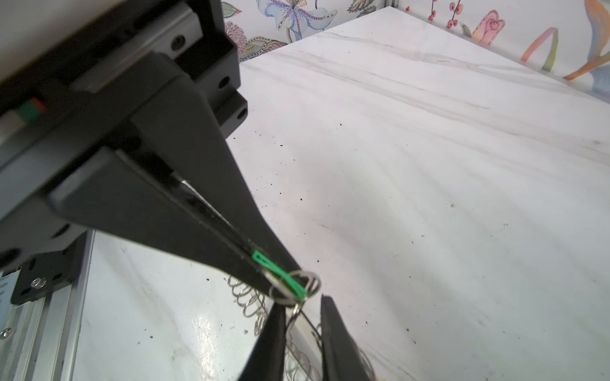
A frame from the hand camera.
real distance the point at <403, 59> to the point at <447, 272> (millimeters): 383
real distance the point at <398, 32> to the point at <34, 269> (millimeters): 721
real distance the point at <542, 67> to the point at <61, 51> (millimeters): 608
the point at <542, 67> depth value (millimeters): 397
